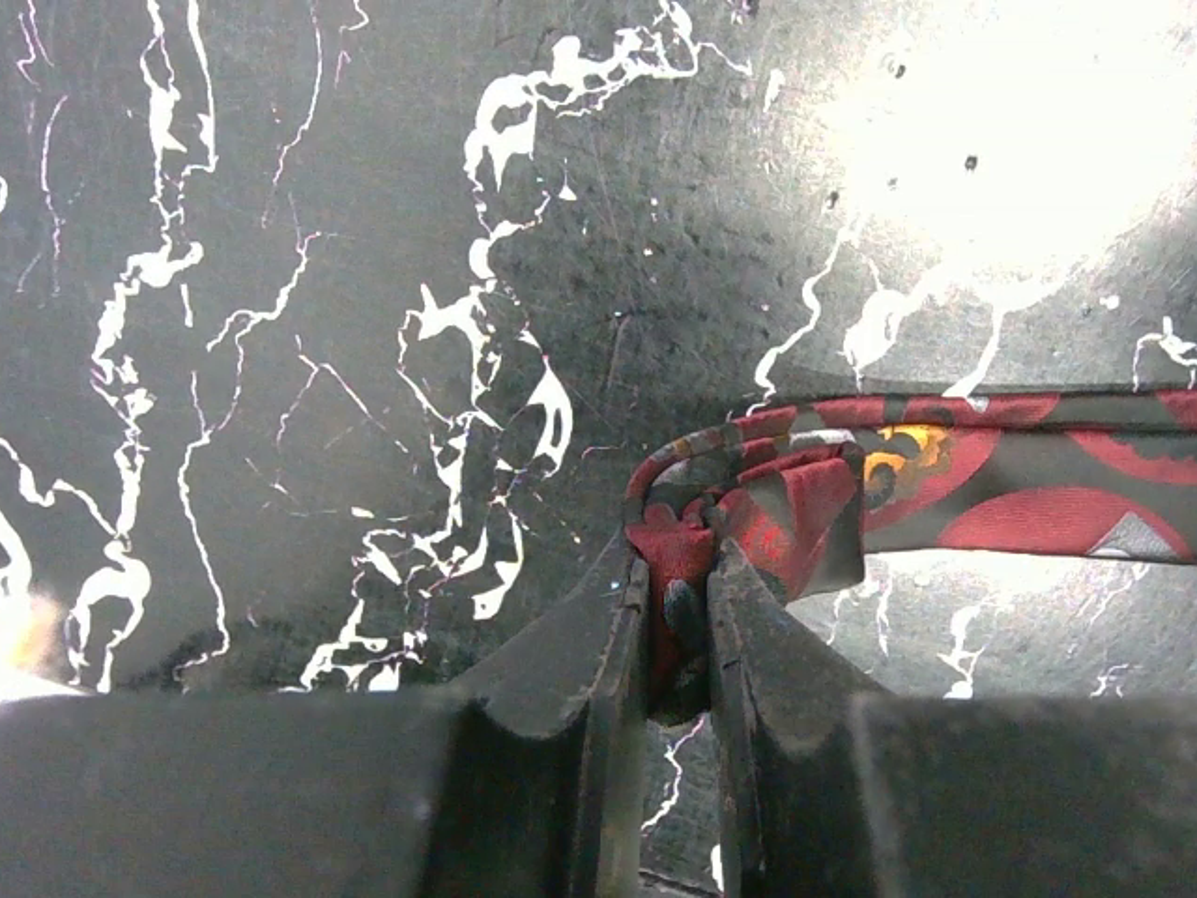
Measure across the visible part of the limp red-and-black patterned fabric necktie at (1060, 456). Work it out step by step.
Real size ~ 4.1 cm
Edge pixels: (1057, 394), (1066, 555)
Size in pixels = sqrt((1066 - 1057)**2 + (555 - 394)**2) = 161 px
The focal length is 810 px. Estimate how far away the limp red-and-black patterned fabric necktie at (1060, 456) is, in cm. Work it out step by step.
Distance = focal length * real size / size in pixels = 810 * 4.1 / 161 = 20.6 cm
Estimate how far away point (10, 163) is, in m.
0.22
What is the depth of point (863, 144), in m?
0.19
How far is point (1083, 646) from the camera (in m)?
0.22
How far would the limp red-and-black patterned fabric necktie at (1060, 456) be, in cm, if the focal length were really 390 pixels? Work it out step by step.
Distance = focal length * real size / size in pixels = 390 * 4.1 / 161 = 9.9 cm
